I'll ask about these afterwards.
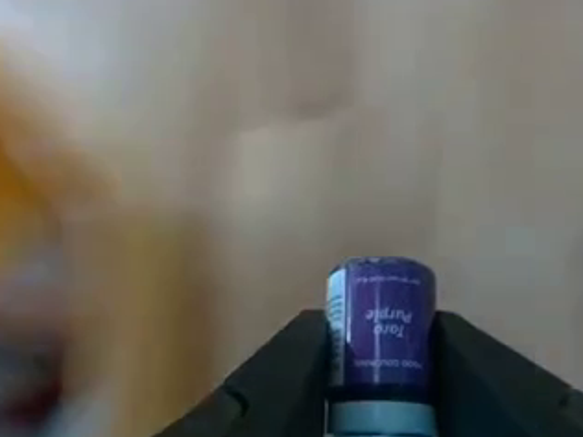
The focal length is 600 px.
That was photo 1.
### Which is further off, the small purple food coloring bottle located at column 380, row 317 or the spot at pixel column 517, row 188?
The spot at pixel column 517, row 188

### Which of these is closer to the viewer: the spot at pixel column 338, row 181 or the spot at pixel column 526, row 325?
The spot at pixel column 526, row 325

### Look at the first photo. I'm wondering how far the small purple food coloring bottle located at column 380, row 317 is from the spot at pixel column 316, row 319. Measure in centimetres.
1.2 cm

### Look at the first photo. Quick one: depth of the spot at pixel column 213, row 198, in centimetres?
17.2 cm

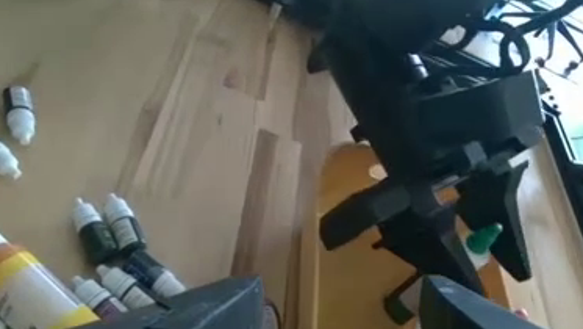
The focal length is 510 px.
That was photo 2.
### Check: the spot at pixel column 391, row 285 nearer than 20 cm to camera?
No

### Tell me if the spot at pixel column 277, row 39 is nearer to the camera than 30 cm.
No

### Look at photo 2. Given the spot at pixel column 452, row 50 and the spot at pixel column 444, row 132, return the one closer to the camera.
The spot at pixel column 444, row 132

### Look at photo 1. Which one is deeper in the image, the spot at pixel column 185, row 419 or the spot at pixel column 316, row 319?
The spot at pixel column 316, row 319

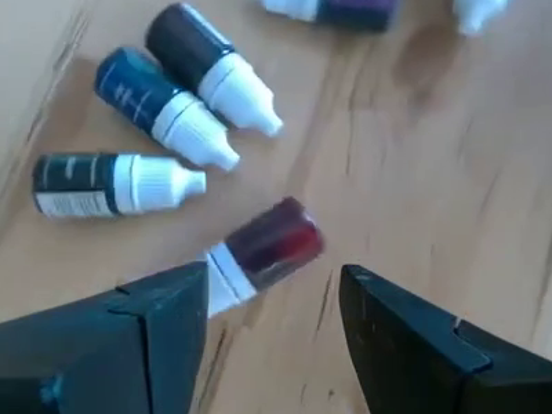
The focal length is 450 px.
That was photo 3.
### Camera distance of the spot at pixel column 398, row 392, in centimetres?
7.9 cm

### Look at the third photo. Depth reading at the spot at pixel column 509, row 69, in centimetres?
15.4 cm

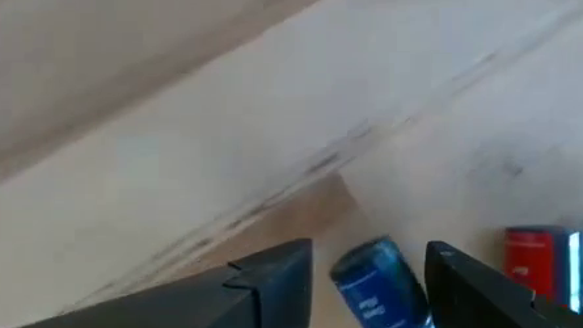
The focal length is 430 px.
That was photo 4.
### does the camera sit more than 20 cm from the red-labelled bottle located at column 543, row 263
No

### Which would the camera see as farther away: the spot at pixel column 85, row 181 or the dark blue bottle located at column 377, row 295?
The spot at pixel column 85, row 181

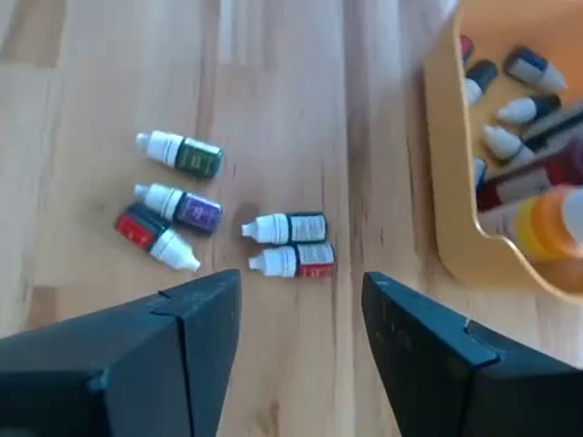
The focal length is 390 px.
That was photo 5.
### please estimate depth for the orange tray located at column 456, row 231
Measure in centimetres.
22.7 cm

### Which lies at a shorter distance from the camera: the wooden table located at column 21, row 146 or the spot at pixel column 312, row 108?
The wooden table located at column 21, row 146

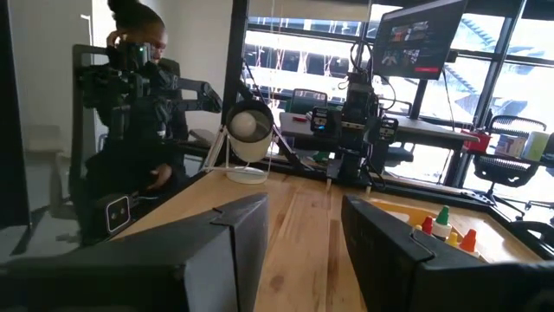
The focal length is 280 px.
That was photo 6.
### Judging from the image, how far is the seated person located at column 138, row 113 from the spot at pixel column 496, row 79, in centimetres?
363.3 cm

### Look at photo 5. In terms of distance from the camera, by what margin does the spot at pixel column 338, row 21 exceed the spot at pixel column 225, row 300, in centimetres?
19.7 cm

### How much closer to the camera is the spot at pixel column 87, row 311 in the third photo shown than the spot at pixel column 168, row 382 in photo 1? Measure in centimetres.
9.6 cm

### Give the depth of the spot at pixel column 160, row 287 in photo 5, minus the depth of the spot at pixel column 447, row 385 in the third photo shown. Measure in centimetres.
15.0 cm

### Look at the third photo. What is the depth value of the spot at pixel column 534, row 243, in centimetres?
14.5 cm

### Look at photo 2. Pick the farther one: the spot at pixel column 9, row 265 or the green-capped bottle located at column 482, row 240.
The green-capped bottle located at column 482, row 240

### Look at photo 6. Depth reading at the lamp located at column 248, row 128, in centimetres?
64.6 cm

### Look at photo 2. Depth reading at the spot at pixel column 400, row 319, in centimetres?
39.2 cm

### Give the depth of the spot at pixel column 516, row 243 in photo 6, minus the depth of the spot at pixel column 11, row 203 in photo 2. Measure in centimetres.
24.0 cm

